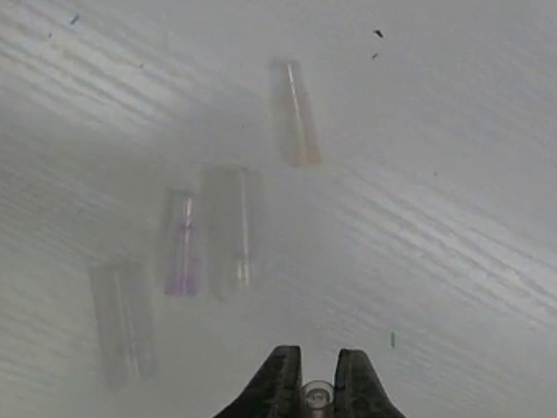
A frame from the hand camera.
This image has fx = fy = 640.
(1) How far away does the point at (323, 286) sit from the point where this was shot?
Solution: 22.4 cm
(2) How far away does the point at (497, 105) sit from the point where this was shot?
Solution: 22.7 cm
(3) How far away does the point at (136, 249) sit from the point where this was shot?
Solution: 21.5 cm
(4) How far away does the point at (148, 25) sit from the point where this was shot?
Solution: 21.0 cm
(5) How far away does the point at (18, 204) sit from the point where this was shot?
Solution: 20.9 cm
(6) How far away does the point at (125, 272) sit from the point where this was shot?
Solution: 21.5 cm
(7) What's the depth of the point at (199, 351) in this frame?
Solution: 22.0 cm
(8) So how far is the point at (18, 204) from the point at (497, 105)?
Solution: 16.3 cm
